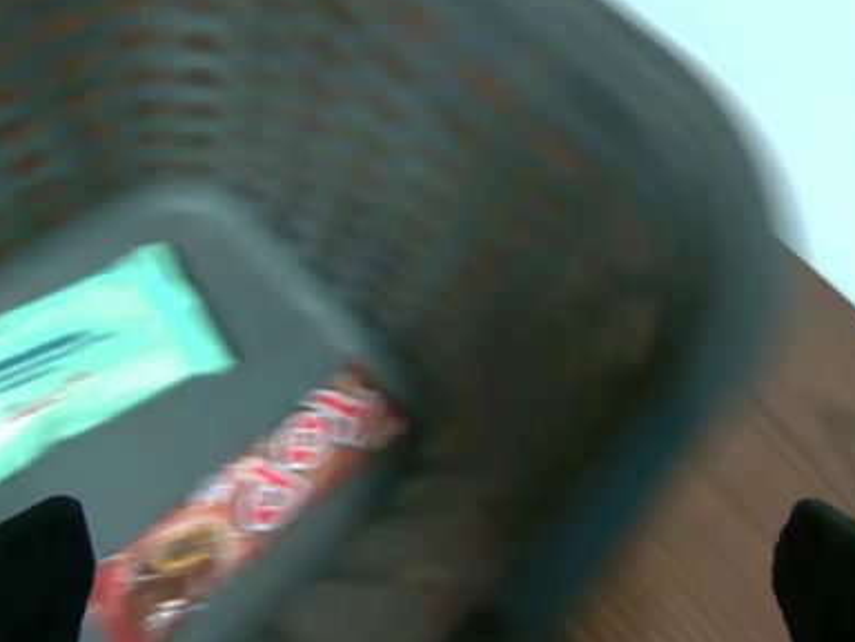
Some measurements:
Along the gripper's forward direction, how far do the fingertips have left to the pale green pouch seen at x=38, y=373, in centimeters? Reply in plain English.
Around 22.0 centimeters forward.
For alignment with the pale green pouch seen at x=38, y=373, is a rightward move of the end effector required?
No
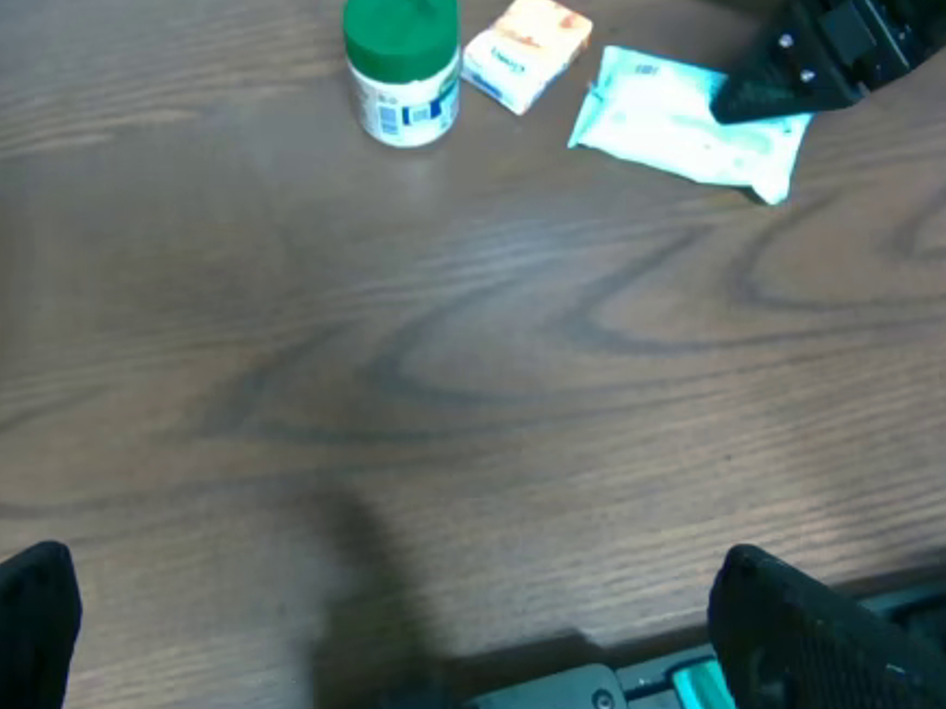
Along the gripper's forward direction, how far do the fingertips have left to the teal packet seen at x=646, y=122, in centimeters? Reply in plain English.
Around 37.4 centimeters forward.
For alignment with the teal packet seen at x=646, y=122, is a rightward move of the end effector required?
Yes
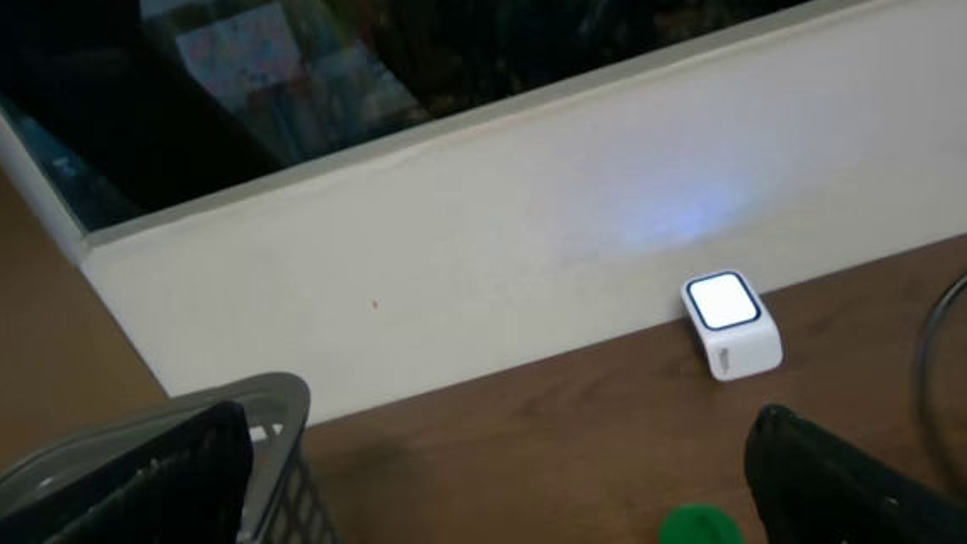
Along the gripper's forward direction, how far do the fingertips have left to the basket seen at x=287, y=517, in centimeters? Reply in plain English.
Around 18.8 centimeters forward.
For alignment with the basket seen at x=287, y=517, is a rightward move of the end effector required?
No
